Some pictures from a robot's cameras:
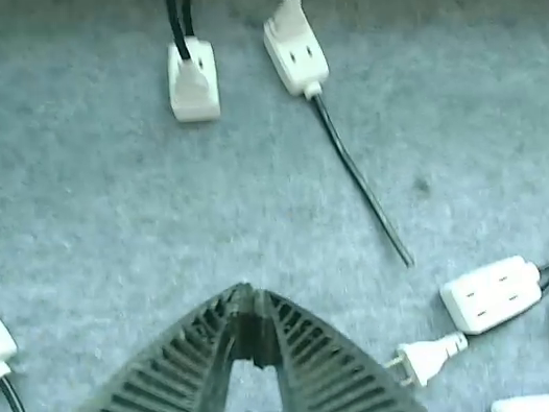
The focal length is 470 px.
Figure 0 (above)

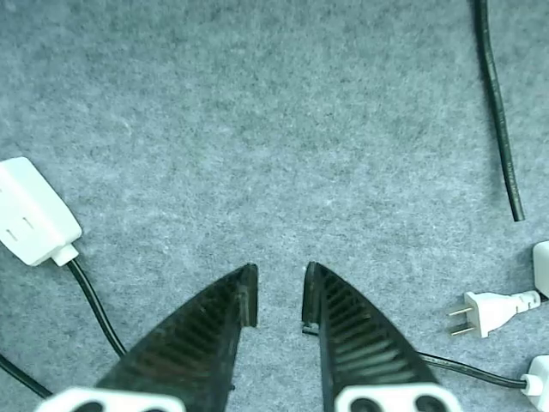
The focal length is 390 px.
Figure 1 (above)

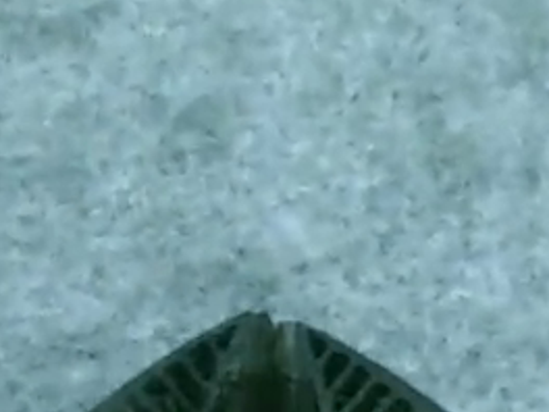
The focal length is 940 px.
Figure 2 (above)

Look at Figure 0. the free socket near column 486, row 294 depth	26.0 cm
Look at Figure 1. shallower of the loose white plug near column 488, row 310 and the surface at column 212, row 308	the surface at column 212, row 308
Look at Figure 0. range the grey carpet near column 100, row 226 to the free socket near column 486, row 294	22.6 cm
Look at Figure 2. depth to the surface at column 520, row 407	12.8 cm
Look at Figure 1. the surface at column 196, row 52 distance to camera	18.7 cm
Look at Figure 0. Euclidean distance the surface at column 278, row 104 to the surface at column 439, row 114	10.9 cm
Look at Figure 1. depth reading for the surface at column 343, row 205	20.6 cm
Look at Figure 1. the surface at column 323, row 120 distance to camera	19.5 cm
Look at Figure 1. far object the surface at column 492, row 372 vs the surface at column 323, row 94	the surface at column 492, row 372
